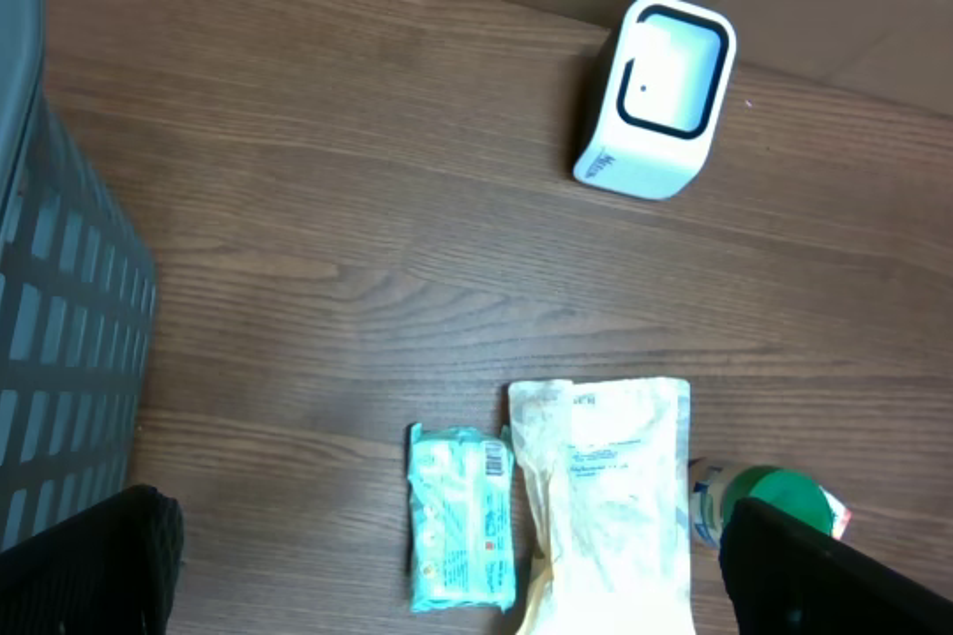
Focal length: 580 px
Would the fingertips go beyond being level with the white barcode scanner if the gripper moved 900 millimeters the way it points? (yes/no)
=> yes
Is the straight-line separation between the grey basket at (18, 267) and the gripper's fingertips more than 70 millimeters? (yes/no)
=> yes
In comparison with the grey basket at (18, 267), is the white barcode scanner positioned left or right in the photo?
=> right
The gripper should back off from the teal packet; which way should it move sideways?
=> left
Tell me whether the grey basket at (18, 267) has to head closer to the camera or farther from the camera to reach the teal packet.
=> farther
